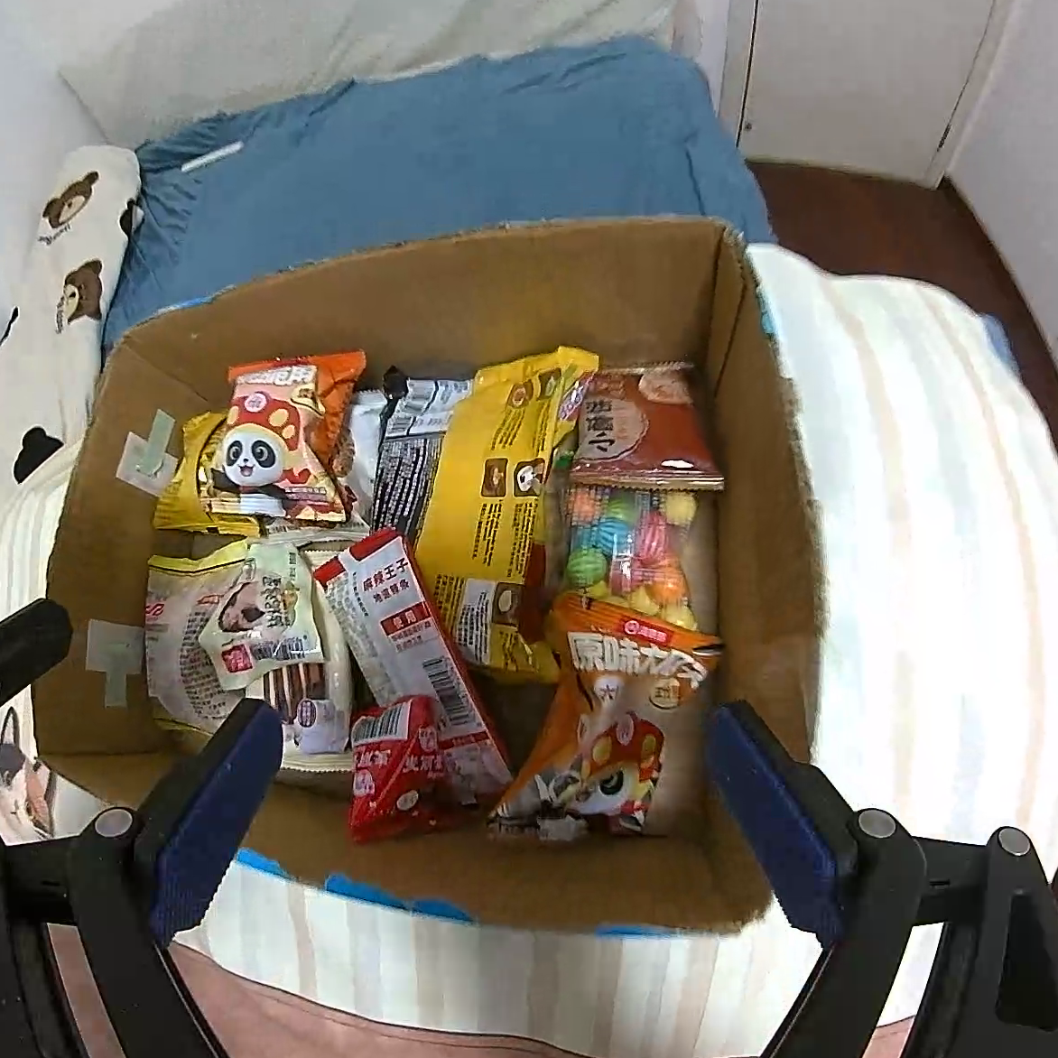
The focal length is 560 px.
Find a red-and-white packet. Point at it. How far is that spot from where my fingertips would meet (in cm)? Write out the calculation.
Where the fingertips would meet: at (500, 698), depth ~ 12.9 cm
Red-and-white packet: at (373, 586), depth ~ 24.7 cm
Ahead = object depth - fingertip depth = 24.7 - 12.9 = 11.8 cm
Right of the fingertips ~ -5.6 cm
Down from the fingertips ~ -1.8 cm
Distance = sqrt(ahead**2 + right**2 + down**2) = sqrt(11.8**2 + (-5.6)**2 + (-1.8)**2) = 13.2 cm
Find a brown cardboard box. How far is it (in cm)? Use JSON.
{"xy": [639, 289], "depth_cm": 23.1}
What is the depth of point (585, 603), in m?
0.22
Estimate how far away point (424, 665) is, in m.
0.24
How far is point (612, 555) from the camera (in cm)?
24.1
